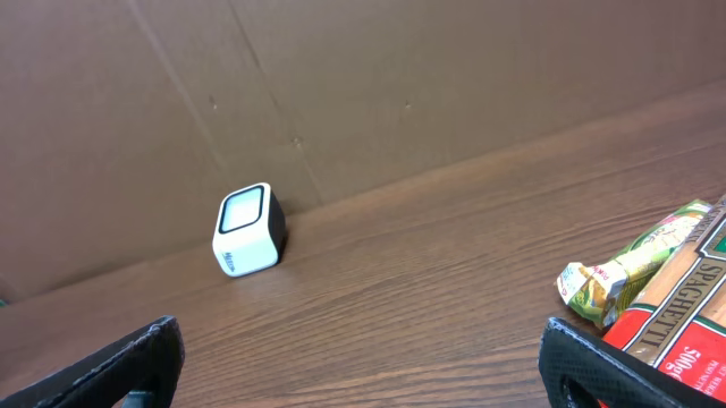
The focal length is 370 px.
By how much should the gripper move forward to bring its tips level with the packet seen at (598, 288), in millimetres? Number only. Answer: 132
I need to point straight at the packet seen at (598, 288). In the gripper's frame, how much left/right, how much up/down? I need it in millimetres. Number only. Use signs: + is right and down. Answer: 162, 86
